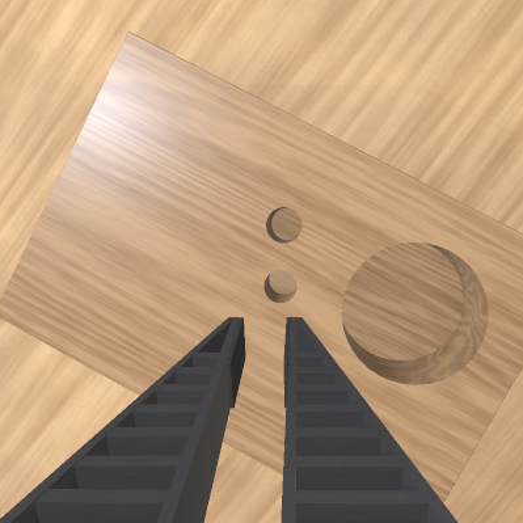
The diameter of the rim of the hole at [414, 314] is 5.0 cm.
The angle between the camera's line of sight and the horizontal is 79°.
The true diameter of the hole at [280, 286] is 1.2 cm.
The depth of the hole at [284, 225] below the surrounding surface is 1.6 cm.
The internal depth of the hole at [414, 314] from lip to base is 2.1 cm.
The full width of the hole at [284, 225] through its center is 1.3 cm.
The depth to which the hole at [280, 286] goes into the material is 1.4 cm.
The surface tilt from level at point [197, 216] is 0°.
